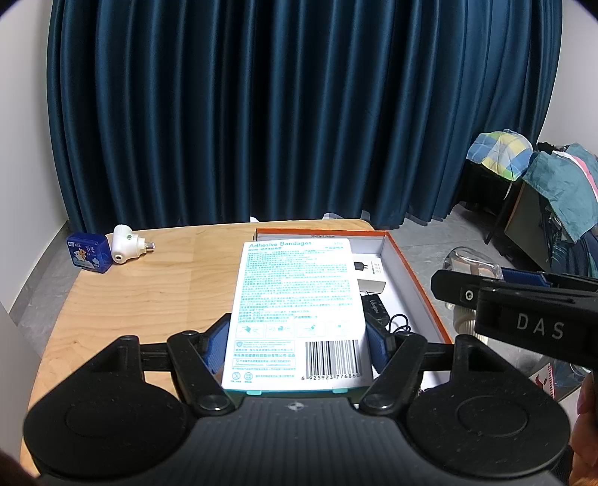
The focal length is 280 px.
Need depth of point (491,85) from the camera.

112.2 cm

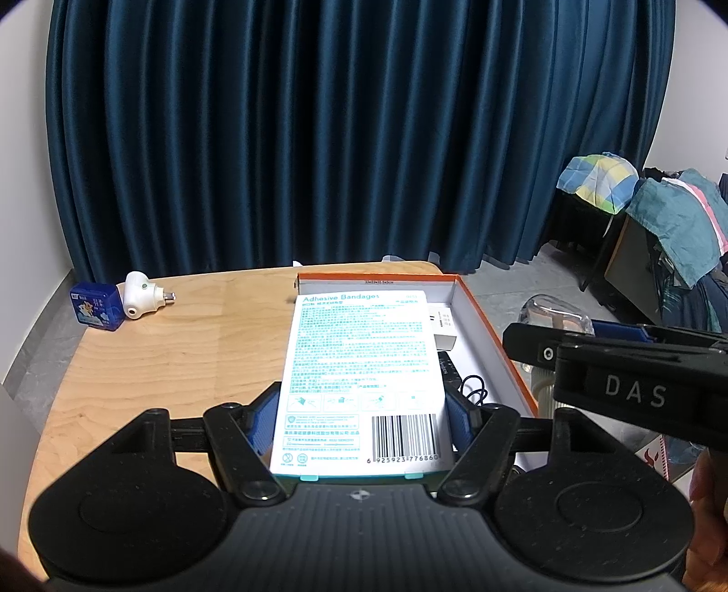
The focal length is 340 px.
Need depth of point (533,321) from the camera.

17.4 cm

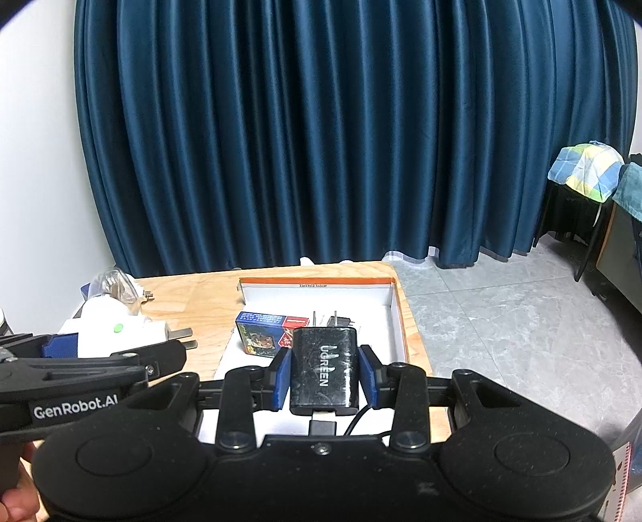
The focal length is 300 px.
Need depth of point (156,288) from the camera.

50.5 cm

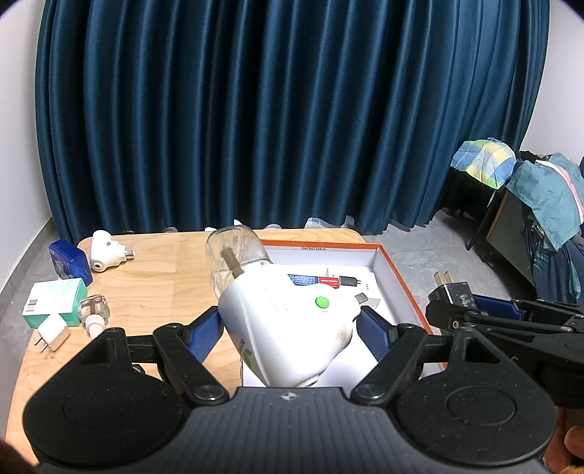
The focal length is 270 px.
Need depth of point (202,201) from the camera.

98.4 cm

